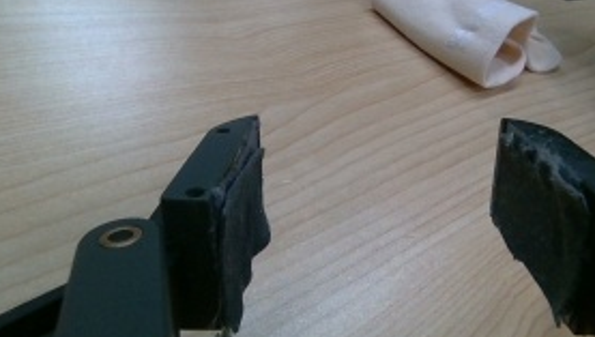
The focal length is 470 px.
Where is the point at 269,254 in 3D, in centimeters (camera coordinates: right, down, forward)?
(-0.8, 2.5, 13.9)

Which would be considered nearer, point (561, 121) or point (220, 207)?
point (220, 207)

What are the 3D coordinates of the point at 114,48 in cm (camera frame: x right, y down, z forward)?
(-7.2, -4.8, 18.8)

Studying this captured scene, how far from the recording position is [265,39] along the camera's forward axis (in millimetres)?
217

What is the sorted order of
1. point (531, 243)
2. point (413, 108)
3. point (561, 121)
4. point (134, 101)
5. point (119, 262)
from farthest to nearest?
1. point (561, 121)
2. point (413, 108)
3. point (134, 101)
4. point (531, 243)
5. point (119, 262)

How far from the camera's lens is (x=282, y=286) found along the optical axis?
0.13 m

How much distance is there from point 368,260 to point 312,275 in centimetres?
1.9

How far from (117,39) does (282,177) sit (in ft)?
0.31

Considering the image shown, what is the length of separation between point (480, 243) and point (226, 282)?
11.1 cm

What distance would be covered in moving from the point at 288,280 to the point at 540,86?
193 millimetres

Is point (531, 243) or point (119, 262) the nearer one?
point (119, 262)

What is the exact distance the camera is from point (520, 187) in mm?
89

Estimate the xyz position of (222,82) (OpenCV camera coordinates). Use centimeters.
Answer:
(-3.0, -3.5, 18.8)

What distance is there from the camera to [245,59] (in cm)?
20.3

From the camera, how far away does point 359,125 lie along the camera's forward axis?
188mm

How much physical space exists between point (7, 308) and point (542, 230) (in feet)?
0.39

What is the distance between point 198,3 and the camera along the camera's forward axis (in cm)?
22.5

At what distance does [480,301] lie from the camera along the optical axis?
0.467 ft

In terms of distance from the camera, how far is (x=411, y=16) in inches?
9.57

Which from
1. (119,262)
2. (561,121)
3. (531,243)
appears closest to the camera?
(119,262)

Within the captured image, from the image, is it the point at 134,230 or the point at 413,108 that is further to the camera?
the point at 413,108

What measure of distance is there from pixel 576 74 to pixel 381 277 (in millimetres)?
213

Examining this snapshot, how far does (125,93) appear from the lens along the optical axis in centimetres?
17.2
